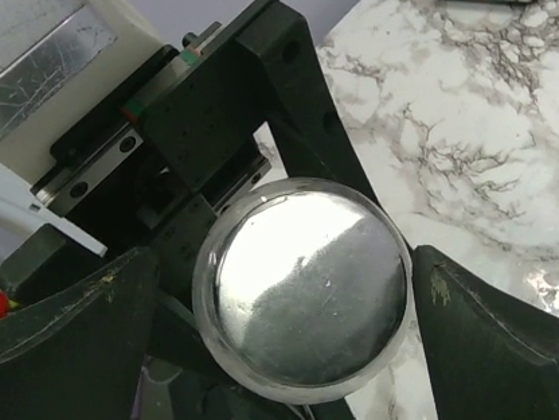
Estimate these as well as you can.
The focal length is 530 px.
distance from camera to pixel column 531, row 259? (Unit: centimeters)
Roughly 37.2 centimeters.
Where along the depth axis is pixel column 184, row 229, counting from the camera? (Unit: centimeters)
Depth: 20.6 centimeters.
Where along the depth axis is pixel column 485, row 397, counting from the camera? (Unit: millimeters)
89 millimeters, roughly.
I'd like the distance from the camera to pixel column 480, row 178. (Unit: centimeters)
Its depth is about 43.8 centimeters.
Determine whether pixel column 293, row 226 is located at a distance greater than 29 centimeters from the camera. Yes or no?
No
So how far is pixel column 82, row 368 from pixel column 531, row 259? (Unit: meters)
Looks like 0.347 meters.
